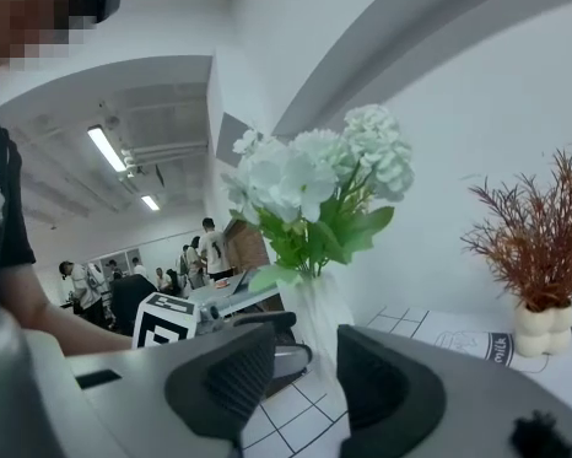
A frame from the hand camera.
What's the extra depth of pixel <216, 81> beyond the flowers located at <317, 183>? Answer in a sentence.
In this image, pixel <216, 81> is behind the flowers located at <317, 183> by roughly 659 mm.
Nearer to camera: pixel <236, 242>, or pixel <429, 313>? Answer in a sentence.
Checking pixel <236, 242> against pixel <429, 313>, the one with less depth is pixel <429, 313>.
What is the depth value of pixel <181, 313>? Answer in a sentence.
Looking through the camera, pixel <181, 313> is about 183 mm away.
Pixel <470, 259> is how far from the camera? Answer in a sentence.
From where the picture was taken, pixel <470, 259> is about 330 mm away.
depth of pixel <409, 332>
Answer in a sentence.
The camera sees pixel <409, 332> at a depth of 308 mm.
